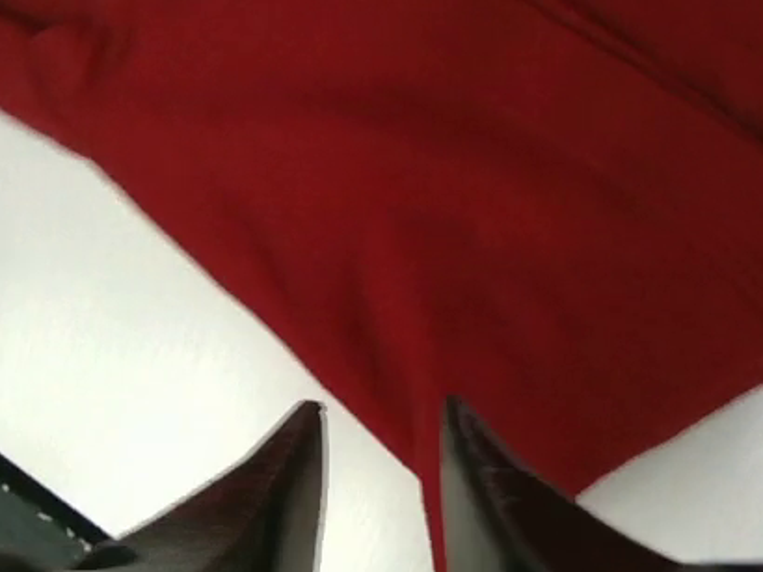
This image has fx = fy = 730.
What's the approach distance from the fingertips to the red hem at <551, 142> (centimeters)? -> About 6.7 cm
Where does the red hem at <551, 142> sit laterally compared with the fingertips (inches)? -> 1.6 in right
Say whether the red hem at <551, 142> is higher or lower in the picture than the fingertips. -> Higher
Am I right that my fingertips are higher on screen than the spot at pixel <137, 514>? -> Yes
